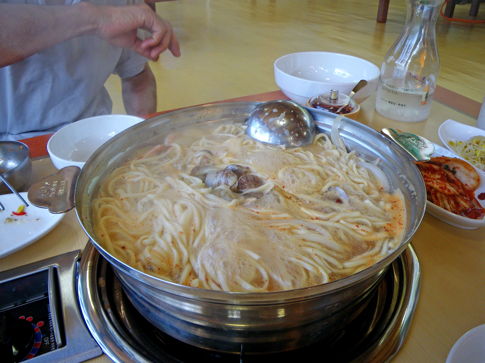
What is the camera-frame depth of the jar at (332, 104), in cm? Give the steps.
Edge pixels: (309, 97), (359, 111)
Actual size parallel to the image plane ≈ 8.2 cm
Apparent size = √((359 − 309)² + (111 − 97)²) = 52 px
Focal length ≈ 390 px
Distance from the camera = focal length × actual size / apparent size = 390 × 8.2 / 52 = 61.5 cm
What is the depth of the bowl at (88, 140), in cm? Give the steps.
Edge pixels: (57, 168), (127, 115)
Actual size parallel to the image plane ≈ 12.1 cm
Apparent size = √((127 − 57)² + (168 − 115)²) = 88 px
Distance from the camera = focal length × actual size / apparent size = 390 × 12.1 / 88 = 53.6 cm
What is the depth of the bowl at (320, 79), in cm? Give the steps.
Edge pixels: (274, 78), (378, 78)
Actual size parallel to the image plane ≈ 19.5 cm
Apparent size = 378 − 274 = 104 px
Distance from the camera = focal length × actual size / apparent size = 390 × 19.5 / 104 = 73.1 cm
